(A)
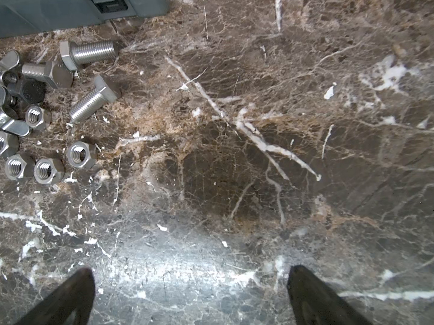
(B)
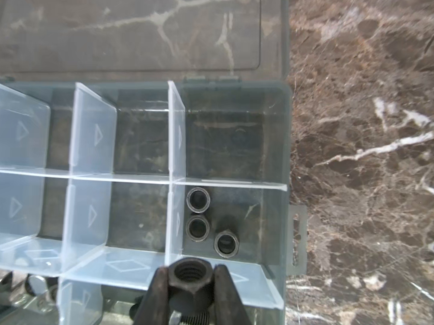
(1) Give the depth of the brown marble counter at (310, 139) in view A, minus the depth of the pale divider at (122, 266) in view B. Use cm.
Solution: 3.8 centimetres.
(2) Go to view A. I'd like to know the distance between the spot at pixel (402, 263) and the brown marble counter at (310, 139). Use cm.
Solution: 10.9 centimetres.
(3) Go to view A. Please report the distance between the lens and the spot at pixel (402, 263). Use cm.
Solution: 17.3 centimetres.
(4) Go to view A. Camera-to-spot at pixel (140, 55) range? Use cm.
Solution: 19.5 centimetres.
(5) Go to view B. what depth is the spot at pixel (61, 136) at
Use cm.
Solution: 18.7 centimetres.
